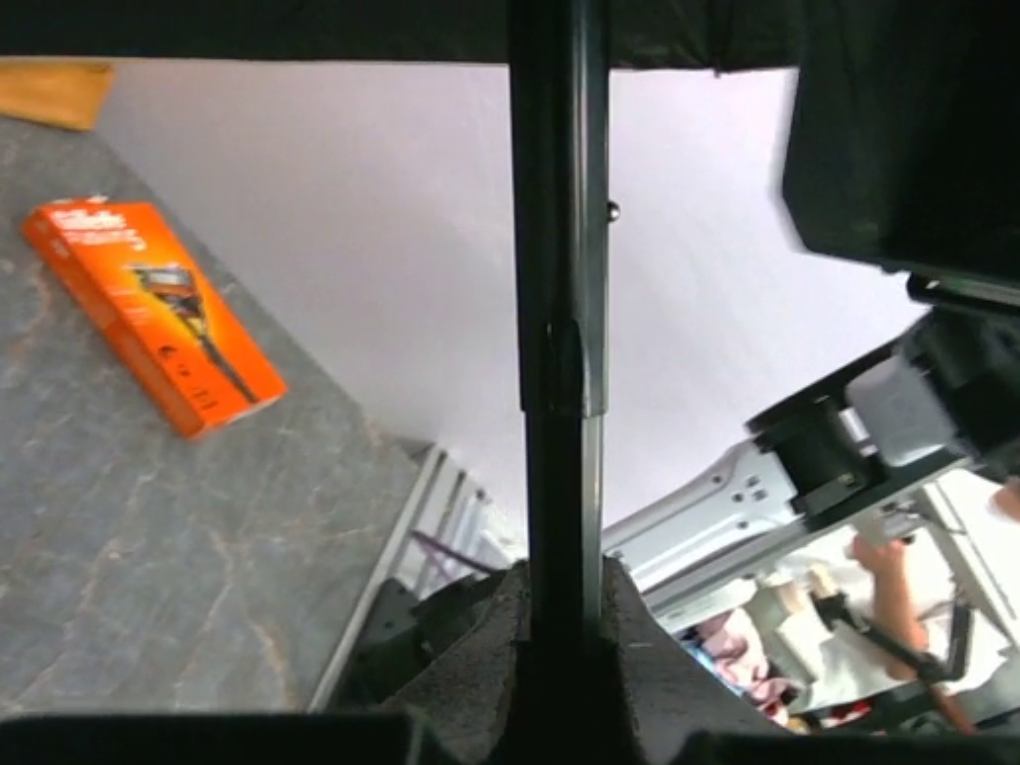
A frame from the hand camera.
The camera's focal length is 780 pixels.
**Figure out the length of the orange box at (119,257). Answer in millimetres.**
183 millimetres

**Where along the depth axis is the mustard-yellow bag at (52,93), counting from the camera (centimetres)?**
56.8 centimetres

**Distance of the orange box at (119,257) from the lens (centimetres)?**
53.9 centimetres

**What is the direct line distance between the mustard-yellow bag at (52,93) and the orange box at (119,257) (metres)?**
0.149 metres

